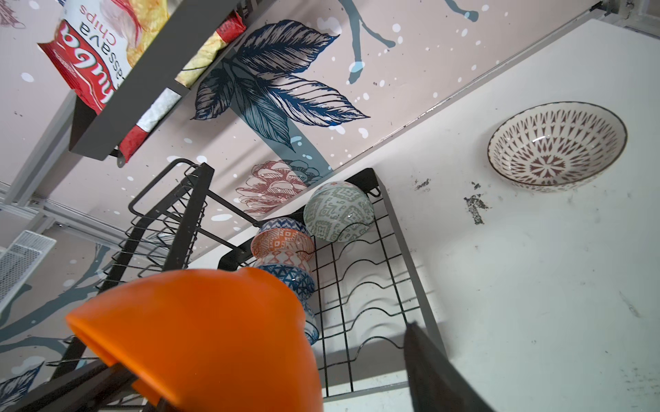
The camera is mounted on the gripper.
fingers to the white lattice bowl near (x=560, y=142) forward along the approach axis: 230 mm.
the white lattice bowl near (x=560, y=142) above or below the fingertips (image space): Above.
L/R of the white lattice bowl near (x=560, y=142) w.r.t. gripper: Right.
